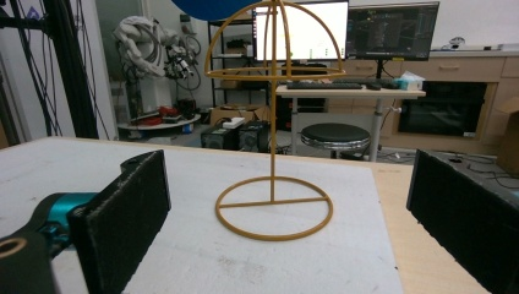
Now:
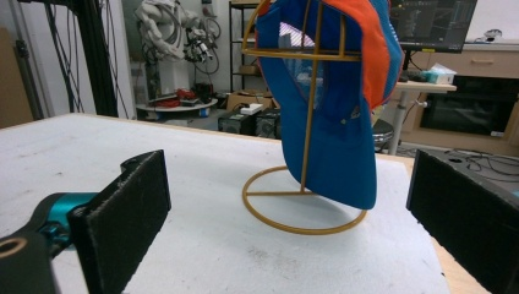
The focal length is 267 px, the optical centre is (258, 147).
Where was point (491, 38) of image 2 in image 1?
[455, 45]
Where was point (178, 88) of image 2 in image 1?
[160, 106]
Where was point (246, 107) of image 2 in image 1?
[228, 121]
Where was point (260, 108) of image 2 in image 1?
[242, 121]
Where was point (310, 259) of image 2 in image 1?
[276, 263]
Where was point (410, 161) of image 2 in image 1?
[379, 165]
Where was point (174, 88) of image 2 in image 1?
[156, 106]
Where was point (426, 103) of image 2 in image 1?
[401, 109]
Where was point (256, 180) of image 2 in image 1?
[229, 193]
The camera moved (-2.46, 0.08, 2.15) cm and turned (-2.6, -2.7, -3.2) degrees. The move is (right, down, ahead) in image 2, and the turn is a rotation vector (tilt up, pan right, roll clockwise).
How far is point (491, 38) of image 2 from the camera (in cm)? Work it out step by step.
Same point in image 1: (455, 45)
Lens distortion: small
Corrected for the turn = (455, 45) rotated by (2.6, 2.7, 3.2) degrees = (485, 39)
Shift in x = 485 - 491 = -6 px, too small to triangulate
Depth by eye ~ 226.7 cm
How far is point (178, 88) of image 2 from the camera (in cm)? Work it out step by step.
Same point in image 1: (160, 106)
Lens distortion: small
Corrected for the turn = (160, 106) rotated by (2.6, 2.7, 3.2) degrees = (176, 89)
Shift in x = 176 - 178 = -2 px, too small to triangulate
Depth by eye ~ 289.1 cm
